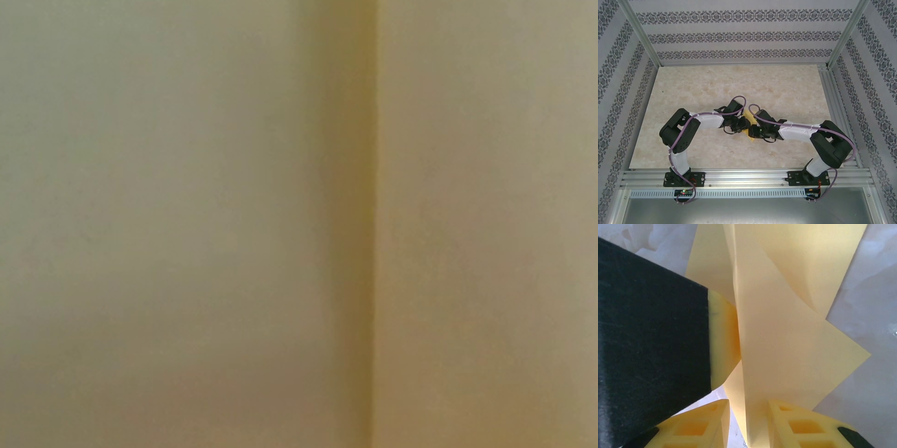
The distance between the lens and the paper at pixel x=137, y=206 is 65 mm.
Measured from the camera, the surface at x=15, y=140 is 59 mm away.
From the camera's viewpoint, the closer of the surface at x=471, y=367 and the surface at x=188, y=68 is the surface at x=188, y=68.
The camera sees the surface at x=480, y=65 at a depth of 77 mm.
